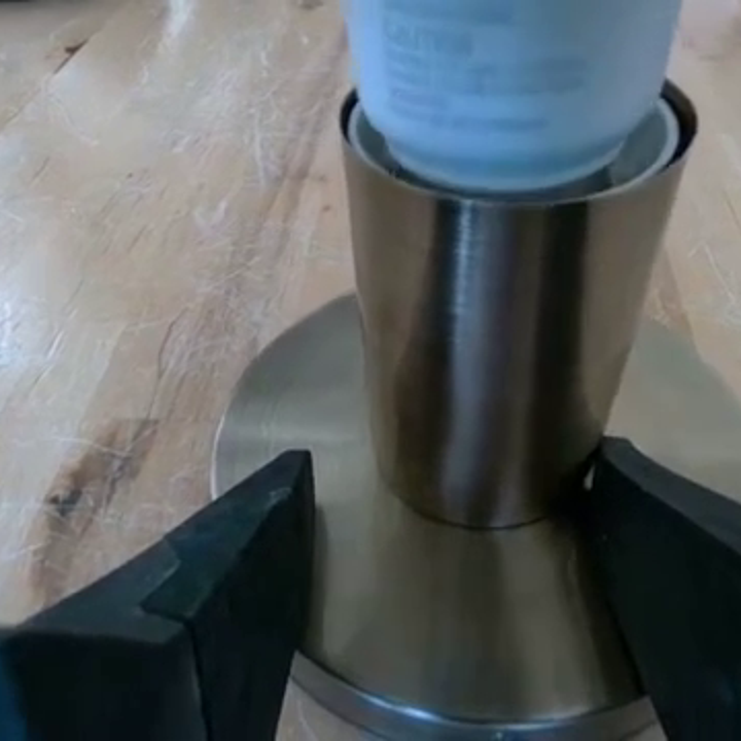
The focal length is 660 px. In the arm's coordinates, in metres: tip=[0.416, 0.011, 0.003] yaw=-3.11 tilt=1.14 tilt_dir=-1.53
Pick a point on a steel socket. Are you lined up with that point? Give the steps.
Steel socket: pixel (509, 328)
Where the gripper would land if it went straight down: (449, 484)
Error right in the image ≈ 0.006 m
Error up in the image ≈ -0.004 m
Image right, in the arm's axes = (cos(yaw), sin(yaw)) = (cos(-3.11), sin(-3.11)) = (-1.000, -0.032)
Image up, in the arm's axes = (-sin(yaw), cos(yaw)) = (0.032, -1.000)
Move = error right · image right + error up · image up = 0.006 · (-1.000, -0.032) + (-0.004) · (0.032, -1.000) = (-0.006, 0.004) m
Target = tip + move = (0.416, 0.011) + (-0.006, 0.004) = (0.410, 0.015) m
Distance to move = √((-0.006)² + 0.004²) = 0.007 m
Lined up (within 0.02 m)? 0.007 < 0.02, so yes
